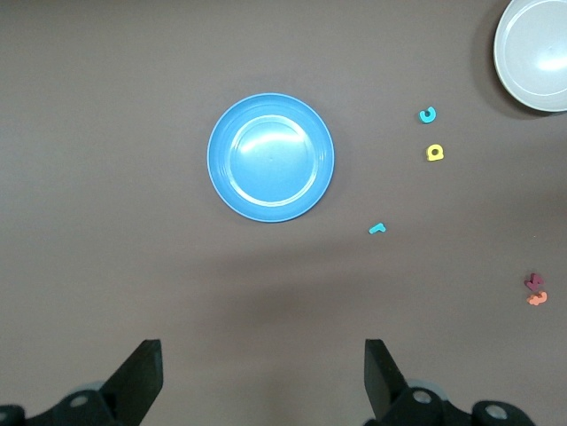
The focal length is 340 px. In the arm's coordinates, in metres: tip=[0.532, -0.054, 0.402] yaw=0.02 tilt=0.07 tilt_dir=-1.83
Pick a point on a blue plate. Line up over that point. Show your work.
Blue plate: at (272, 157)
Going straight down, the gripper lands at: (284, 217)
Offset right in the picture ~ -0.018 m
Offset up in the picture ~ 0.094 m
Picture right, in the arm's axes = (cos(yaw), sin(yaw)) = (cos(0.02), sin(0.02)) = (1.000, 0.020)
Picture up, in the arm's axes = (-sin(yaw), cos(yaw)) = (-0.020, 1.000)
Move = offset right * picture right + offset up * picture up = -0.018 * (1.000, 0.020) + 0.094 * (-0.020, 1.000) = (-0.020, 0.094) m
Goal = tip + move = (0.532, -0.054) + (-0.020, 0.094) = (0.512, 0.040) m
Length of the move = sqrt((-0.020)**2 + 0.094**2) = 0.096 m
Lined up before the move (within 0.02 m)? 0.096 >= 0.02, so no
